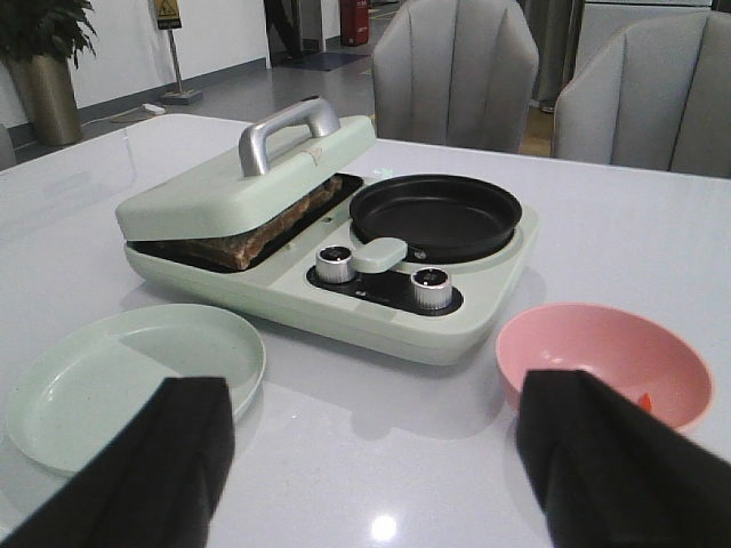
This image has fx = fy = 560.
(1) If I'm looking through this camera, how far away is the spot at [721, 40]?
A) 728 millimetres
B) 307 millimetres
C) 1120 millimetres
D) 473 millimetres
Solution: C) 1120 millimetres
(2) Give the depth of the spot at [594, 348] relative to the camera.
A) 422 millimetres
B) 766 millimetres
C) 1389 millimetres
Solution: A) 422 millimetres
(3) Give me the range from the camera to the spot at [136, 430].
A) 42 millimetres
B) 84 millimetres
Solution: B) 84 millimetres
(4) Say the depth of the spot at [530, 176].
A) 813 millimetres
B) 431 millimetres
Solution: A) 813 millimetres
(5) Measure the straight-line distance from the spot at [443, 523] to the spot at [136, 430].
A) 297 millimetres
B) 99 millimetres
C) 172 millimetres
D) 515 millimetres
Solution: A) 297 millimetres
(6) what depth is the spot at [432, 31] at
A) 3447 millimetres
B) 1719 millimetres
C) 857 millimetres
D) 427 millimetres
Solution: B) 1719 millimetres
